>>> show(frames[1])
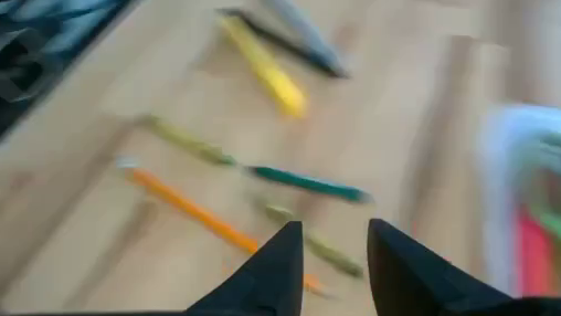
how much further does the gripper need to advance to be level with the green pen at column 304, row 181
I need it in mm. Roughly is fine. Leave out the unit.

141

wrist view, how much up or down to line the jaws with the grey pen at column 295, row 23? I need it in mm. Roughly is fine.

up: 71

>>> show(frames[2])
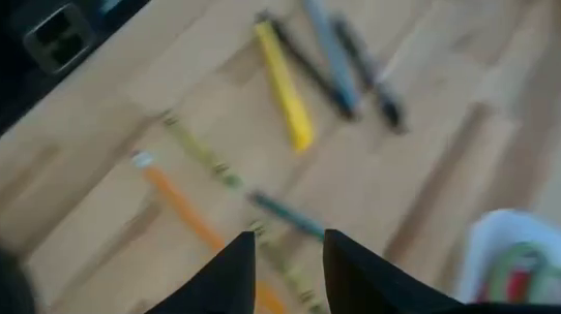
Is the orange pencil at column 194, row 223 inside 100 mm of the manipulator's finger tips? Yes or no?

no

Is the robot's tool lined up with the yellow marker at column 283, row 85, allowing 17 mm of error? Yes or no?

no

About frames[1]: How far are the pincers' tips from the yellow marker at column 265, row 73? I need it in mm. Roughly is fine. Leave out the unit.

217

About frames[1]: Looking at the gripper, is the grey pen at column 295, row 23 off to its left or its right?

left

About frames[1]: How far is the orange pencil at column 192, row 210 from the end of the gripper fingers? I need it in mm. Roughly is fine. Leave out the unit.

161

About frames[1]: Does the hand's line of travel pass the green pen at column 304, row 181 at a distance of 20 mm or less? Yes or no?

no

